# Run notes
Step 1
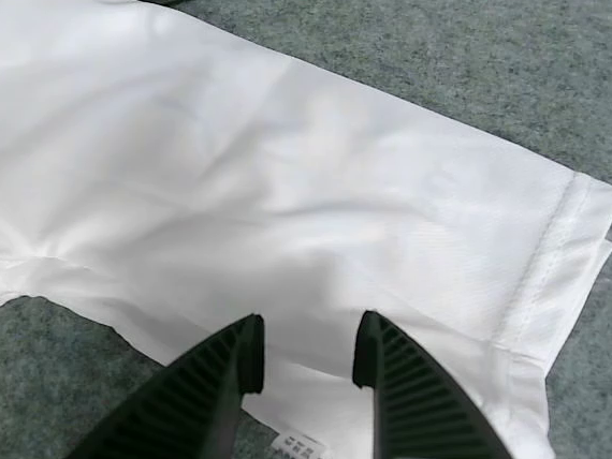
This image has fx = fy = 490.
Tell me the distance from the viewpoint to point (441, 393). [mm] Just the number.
97
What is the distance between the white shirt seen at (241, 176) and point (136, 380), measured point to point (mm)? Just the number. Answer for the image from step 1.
89
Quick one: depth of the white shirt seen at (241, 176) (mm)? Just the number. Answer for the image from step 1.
206
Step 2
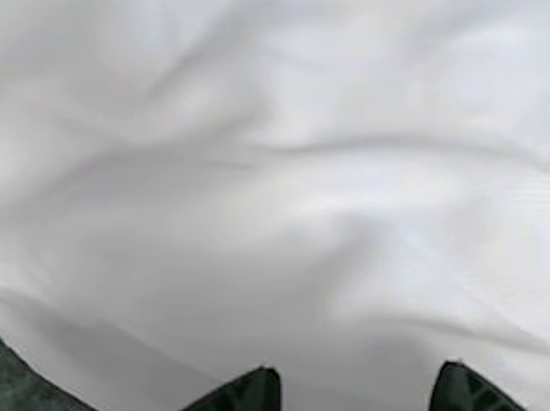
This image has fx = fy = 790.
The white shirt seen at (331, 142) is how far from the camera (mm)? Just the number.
191
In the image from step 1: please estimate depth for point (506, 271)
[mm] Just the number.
193
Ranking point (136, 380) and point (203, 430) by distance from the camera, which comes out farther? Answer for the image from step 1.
point (136, 380)
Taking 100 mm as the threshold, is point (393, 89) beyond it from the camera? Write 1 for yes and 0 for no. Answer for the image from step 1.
1
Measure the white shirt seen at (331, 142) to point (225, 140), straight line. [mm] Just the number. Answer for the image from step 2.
25
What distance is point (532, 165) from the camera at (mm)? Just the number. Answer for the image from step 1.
207
